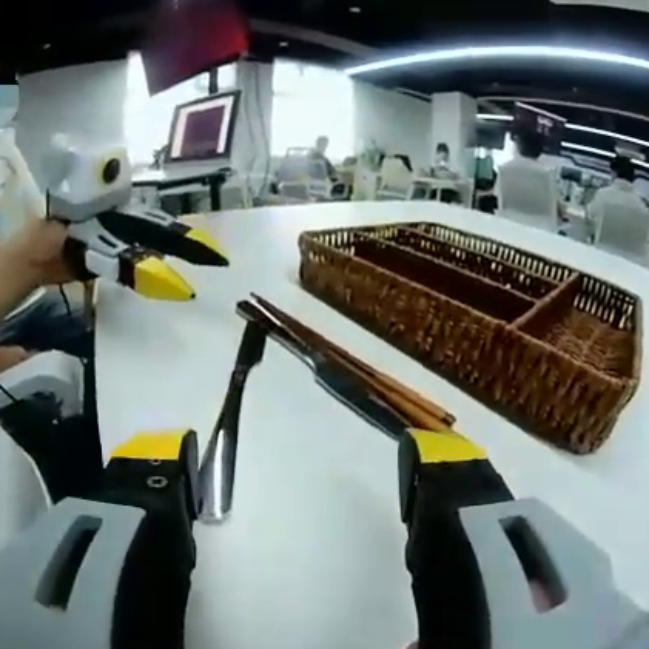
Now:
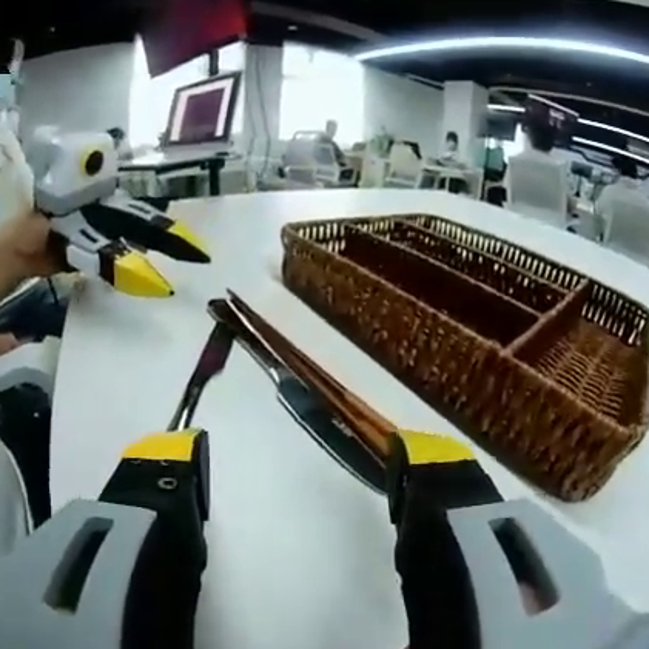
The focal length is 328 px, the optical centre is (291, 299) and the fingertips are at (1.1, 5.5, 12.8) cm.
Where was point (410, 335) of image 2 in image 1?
[425, 324]
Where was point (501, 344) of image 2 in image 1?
[506, 321]
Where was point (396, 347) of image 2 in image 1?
[413, 337]
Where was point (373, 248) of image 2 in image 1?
[382, 252]
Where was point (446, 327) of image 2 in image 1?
[457, 313]
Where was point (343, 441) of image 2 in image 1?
[380, 411]
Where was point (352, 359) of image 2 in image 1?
[376, 347]
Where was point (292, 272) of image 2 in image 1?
[310, 275]
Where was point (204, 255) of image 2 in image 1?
[223, 258]
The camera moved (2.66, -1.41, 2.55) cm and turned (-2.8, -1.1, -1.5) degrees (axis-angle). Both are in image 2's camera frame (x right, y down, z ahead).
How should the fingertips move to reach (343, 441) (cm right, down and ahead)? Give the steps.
Same point in image 1: (380, 411)
Lens distortion: small
With the camera's turn undone = (380, 411) rotated by (2.8, 1.1, 1.5) degrees = (383, 396)
Disparity in y = 396 − 441 = -45 px
Pixels from centre = 396 − 299 = 97 px
Depth = (focal length × move down − pixels from centre × move ahead) / disparity = (328 × (-1.41) − 97 × 2.55) / (-45) = (-462.48 − 247.35) / (-45) = -709.83 / (-45) = 15.8 cm
Right of the camera ≈ 2.7 cm
Down from the camera ≈ 7.4 cm
From the fingertips = (right, down, depth) − fingertips = (2.7, 7.4, 15.8) − (1.1, 5.5, 12.8) = (1.6, 1.9, 3.0) cm
Between the fingers? no
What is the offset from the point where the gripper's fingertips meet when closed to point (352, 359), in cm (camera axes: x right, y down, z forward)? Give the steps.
Same point in image 1: (376, 347)
Lens distortion: small
With the camera's turn undone = (376, 347) rotated by (2.8, 1.1, 1.5) degrees = (381, 333)
Disparity in x = 381 − 352 = 29 px
Pixels from centre = 381 − 291 = 90 px
Depth = (focal length × move right − pixels from centre × move ahead) / disparity = (328 × 2.66 − 90 × 2.55) / 29 = (872.48 − 229.5) / 29 = 642.98 / 29 = 22.2 cm
Right of the camera ≈ 4.2 cm
Down from the camera ≈ 4.2 cm
From the fingertips = (right, down, depth) − fingertips = (4.2, 4.2, 22.2) − (1.1, 5.5, 12.8) = (3.1, -1.3, 9.4) cm
Between the fingers? no
